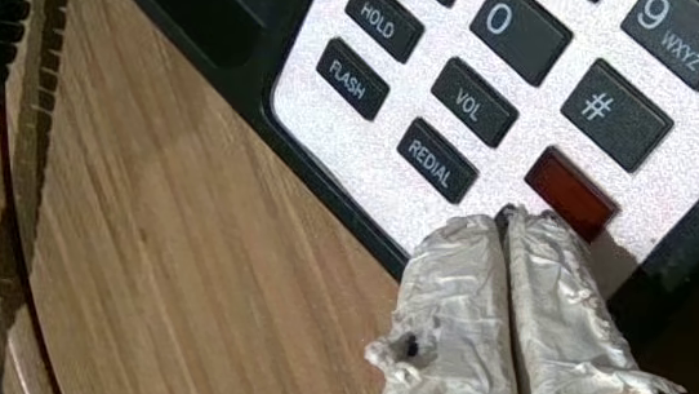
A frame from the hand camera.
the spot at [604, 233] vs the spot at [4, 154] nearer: The spot at [604, 233]
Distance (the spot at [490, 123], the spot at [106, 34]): 15 centimetres
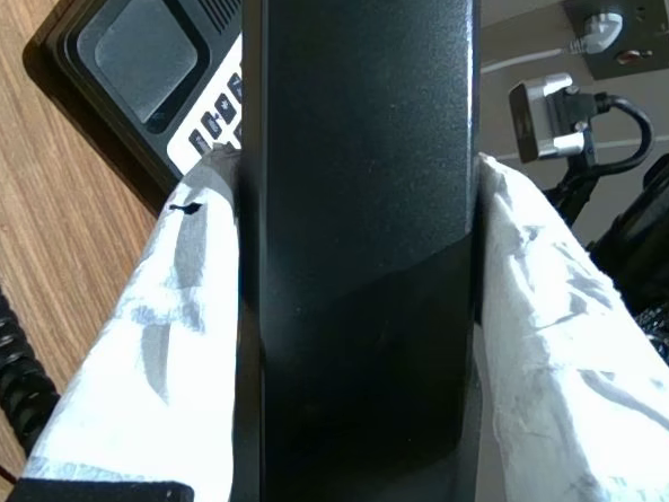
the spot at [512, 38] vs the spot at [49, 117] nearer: The spot at [49, 117]
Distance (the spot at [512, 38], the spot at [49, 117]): 58 centimetres
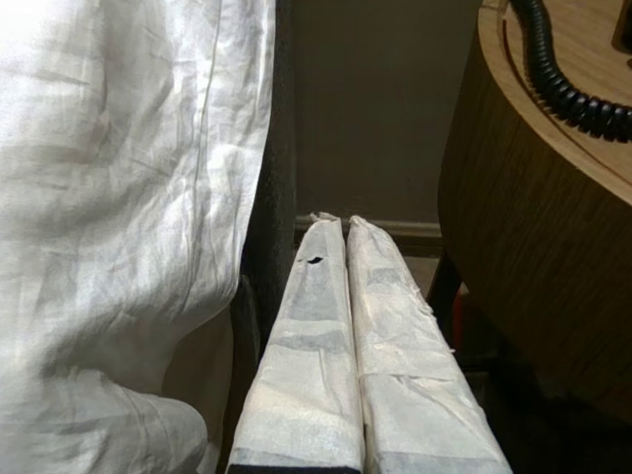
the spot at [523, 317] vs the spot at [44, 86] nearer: The spot at [44, 86]
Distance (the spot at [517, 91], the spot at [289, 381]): 31 centimetres
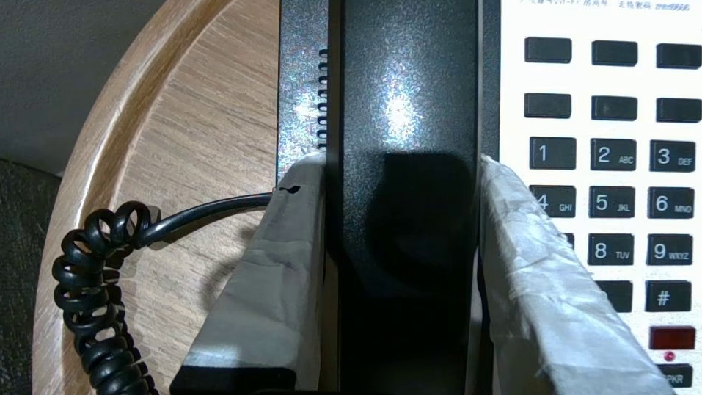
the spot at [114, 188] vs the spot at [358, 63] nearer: The spot at [358, 63]
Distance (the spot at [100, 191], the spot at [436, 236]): 12 centimetres
